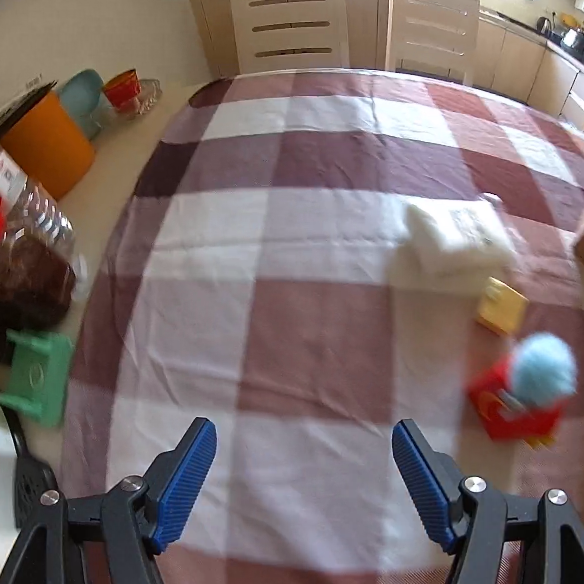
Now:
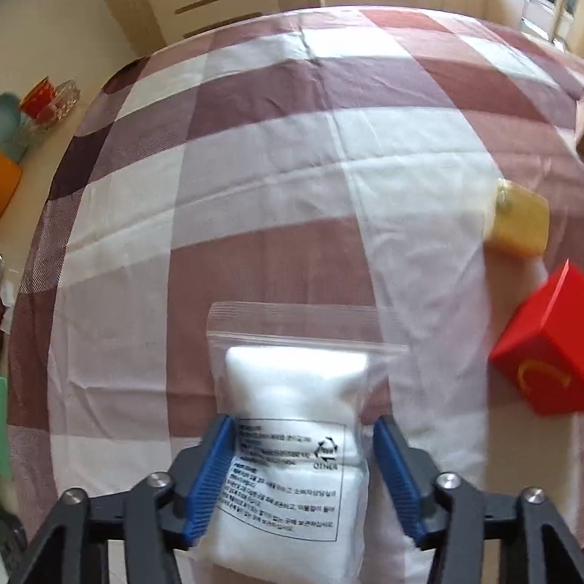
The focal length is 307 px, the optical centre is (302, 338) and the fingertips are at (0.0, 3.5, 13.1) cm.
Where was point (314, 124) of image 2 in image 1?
[372, 202]
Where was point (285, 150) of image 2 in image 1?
[349, 220]
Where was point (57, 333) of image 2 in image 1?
[139, 315]
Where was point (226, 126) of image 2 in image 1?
[305, 184]
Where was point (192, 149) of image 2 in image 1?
[275, 195]
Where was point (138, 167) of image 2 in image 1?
[226, 196]
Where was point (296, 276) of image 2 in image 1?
[345, 318]
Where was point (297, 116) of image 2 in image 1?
[361, 192]
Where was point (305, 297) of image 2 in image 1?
[349, 334]
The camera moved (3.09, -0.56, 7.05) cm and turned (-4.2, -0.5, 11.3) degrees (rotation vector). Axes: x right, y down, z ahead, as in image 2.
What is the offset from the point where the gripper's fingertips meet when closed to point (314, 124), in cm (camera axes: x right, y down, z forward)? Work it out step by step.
Same point in image 1: (372, 202)
Lens distortion: too large to triangulate
Depth by eye ≈ 17.2 cm
Right of the camera ≈ 0.8 cm
Down from the camera ≈ -14.6 cm
Offset = (right, down, depth) − fingertips = (0.8, -14.6, 17.2) − (0.0, 3.5, 13.1) = (0.8, -18.1, 4.1) cm
Is that point where the fingertips would close? no
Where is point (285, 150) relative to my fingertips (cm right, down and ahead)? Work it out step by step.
Same point in image 1: (349, 220)
Lens distortion: too large to triangulate
Depth by eye ≈ 16.8 cm
Right of the camera ≈ -1.1 cm
Down from the camera ≈ -12.0 cm
Offset = (right, down, depth) − fingertips = (-1.1, -12.0, 16.8) − (0.0, 3.5, 13.1) = (-1.1, -15.5, 3.7) cm
Is that point where the fingertips would close? no
